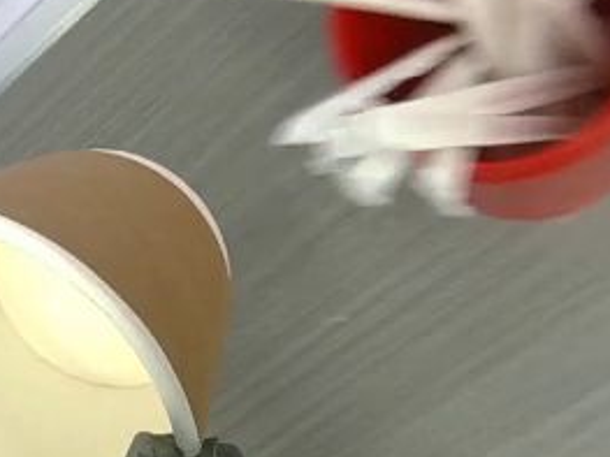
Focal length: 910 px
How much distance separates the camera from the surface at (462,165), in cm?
About 29.3 cm from the camera.
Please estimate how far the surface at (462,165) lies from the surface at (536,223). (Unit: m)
Around 0.157 m, point to point.
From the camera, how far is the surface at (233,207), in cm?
Maybe 48.6 cm.
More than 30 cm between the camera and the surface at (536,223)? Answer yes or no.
Yes
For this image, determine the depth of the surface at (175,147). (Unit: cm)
Maybe 50.0 cm.
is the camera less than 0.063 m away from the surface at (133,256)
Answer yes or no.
No
